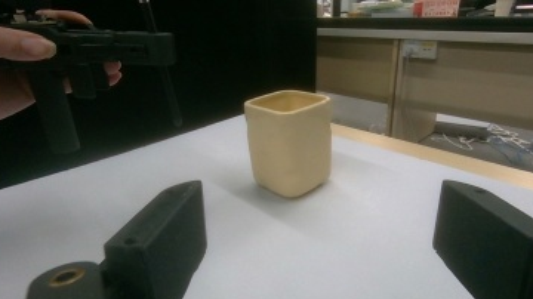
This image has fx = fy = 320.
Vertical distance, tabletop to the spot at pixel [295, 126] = 96 mm
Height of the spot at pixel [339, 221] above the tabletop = 0 mm
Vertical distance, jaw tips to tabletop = 153 mm
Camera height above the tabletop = 213 mm
